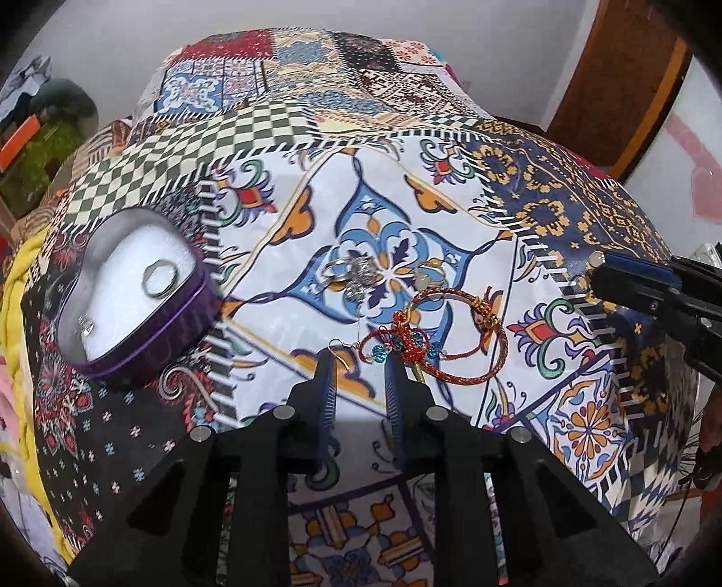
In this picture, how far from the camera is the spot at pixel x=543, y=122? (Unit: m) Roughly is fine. 1.55 m
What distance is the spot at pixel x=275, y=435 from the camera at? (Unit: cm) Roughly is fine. 7 cm
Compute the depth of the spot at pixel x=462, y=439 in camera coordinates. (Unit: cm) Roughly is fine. 6 cm
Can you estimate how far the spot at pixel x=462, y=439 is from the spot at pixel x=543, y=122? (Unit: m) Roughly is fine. 2.47 m
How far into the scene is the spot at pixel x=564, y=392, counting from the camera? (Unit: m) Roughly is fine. 0.11 m
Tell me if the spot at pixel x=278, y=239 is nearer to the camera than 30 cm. Yes
